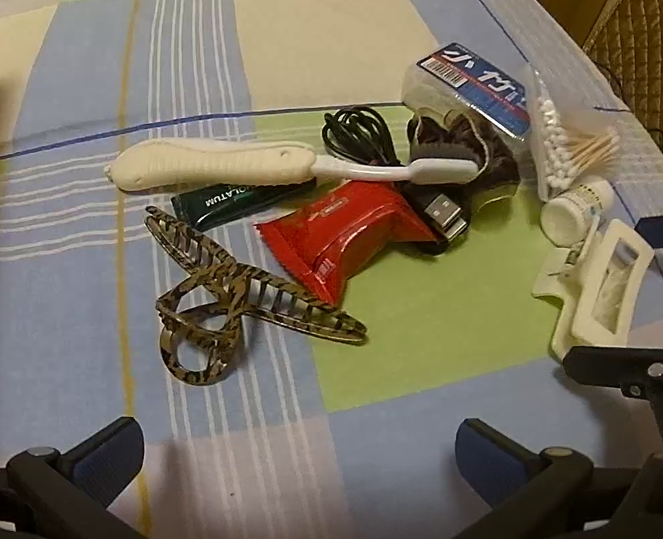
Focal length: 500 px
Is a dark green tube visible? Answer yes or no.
yes
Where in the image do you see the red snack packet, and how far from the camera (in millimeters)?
column 350, row 240, 201 mm
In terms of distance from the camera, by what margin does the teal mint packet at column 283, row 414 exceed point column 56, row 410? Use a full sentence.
I don't see a teal mint packet.
